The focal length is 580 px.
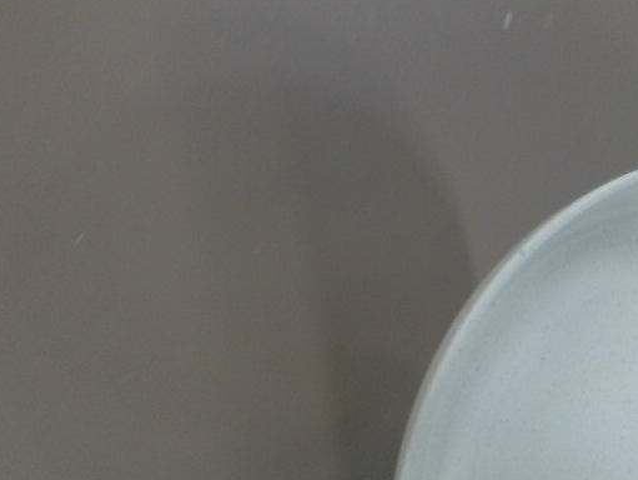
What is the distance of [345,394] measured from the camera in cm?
25.6

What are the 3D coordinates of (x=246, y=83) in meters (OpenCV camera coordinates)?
(-0.029, -0.064, 0.238)

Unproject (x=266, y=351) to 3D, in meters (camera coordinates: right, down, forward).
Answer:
(-0.022, 0.046, 0.242)

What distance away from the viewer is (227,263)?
0.236 metres

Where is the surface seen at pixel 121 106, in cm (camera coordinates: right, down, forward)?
(-7.3, -5.0, 22.0)

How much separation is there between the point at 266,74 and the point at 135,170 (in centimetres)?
6.6

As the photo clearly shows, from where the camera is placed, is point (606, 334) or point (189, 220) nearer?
point (606, 334)

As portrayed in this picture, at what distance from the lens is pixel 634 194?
182 mm

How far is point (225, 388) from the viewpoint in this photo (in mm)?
236

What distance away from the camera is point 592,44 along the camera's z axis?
31.1cm

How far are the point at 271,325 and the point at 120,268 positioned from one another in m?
0.064

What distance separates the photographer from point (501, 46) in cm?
28.7

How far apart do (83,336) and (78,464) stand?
46 mm

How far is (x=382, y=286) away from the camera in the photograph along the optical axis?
262 millimetres

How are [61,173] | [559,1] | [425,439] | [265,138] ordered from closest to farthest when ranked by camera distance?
[425,439] → [61,173] → [265,138] → [559,1]

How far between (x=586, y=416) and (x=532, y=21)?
205 mm

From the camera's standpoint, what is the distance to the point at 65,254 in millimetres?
214

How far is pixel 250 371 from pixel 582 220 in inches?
5.51

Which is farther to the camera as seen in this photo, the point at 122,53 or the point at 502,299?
the point at 122,53

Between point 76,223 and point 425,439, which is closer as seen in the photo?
point 425,439

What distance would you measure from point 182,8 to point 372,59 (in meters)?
0.084

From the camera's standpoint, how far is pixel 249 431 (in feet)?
0.786

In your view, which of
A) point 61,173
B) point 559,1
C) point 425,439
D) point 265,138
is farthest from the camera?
point 559,1
